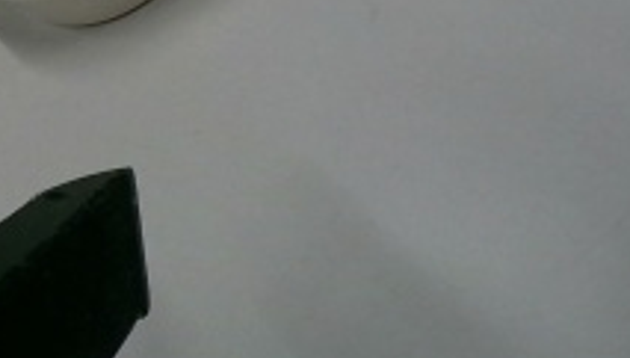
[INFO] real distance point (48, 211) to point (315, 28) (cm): 9.4
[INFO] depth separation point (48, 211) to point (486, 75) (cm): 5.9
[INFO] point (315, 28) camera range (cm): 15.9
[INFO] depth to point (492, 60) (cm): 14.1
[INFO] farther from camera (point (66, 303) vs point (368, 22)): point (368, 22)
